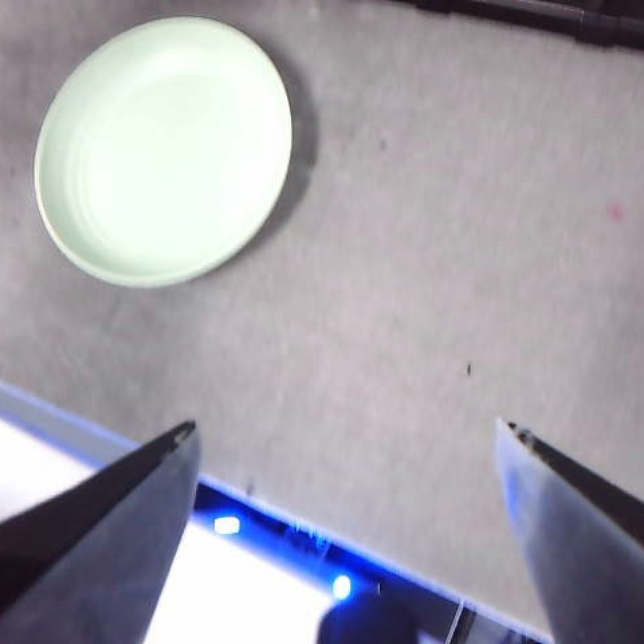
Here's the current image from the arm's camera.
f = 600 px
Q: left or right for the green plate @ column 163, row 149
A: left
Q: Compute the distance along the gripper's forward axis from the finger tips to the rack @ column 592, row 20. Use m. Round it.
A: 0.31 m
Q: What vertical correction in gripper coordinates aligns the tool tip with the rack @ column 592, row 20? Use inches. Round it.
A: up: 4 in
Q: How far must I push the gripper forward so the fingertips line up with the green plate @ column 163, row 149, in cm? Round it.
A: 36 cm
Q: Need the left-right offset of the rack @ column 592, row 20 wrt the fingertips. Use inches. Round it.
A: right: 6 in
